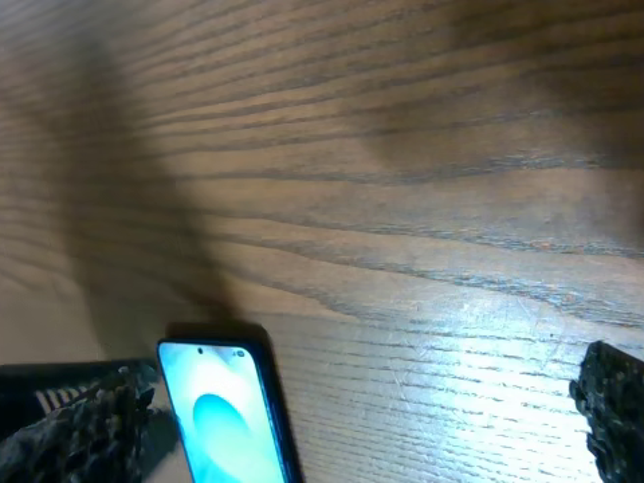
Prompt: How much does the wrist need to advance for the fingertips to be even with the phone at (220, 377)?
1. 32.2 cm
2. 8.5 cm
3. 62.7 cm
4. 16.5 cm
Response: 2

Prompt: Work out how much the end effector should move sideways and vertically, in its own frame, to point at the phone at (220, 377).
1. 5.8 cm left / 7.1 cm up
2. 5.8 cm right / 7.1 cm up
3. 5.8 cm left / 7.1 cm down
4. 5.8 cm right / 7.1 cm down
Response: 3

